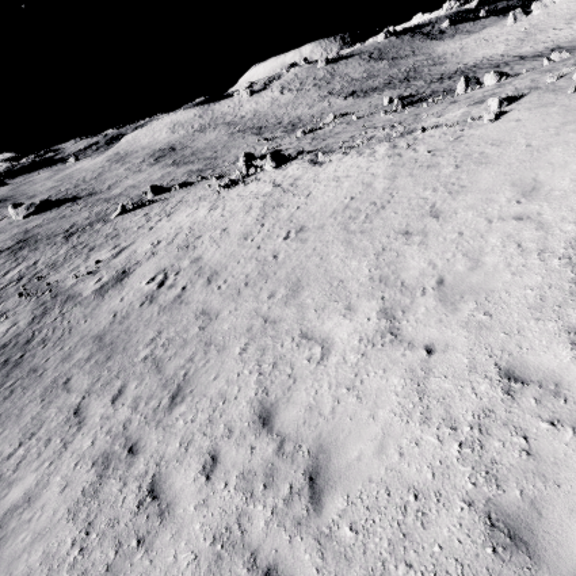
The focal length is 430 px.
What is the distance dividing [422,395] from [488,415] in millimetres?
974

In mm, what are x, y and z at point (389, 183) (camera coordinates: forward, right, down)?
(15343, 3520, -3729)

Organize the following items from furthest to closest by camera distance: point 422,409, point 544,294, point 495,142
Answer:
1. point 495,142
2. point 544,294
3. point 422,409

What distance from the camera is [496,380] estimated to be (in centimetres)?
661

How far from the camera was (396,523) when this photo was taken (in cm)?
552

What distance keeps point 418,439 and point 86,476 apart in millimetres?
6127

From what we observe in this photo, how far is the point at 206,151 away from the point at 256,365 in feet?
216

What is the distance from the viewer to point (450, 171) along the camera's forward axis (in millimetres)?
13632

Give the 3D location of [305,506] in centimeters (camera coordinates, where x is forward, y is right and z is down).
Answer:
(618, 20, 290)

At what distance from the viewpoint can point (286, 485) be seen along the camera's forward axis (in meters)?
6.55

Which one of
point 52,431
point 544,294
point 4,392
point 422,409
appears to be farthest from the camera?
point 4,392

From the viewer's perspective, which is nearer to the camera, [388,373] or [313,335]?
[388,373]

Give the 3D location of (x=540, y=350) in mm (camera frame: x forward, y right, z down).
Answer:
(6715, 3593, 853)

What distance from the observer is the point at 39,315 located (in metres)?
18.3

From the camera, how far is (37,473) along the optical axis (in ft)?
29.1

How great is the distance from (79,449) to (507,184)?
11.7 m

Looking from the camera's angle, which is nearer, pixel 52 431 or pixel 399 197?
pixel 52 431

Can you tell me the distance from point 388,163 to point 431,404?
13076mm

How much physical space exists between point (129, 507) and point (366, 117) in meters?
48.4

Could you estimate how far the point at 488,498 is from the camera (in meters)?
5.36

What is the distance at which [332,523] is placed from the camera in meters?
5.84

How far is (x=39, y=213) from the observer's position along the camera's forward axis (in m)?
64.3

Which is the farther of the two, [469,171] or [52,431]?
[469,171]
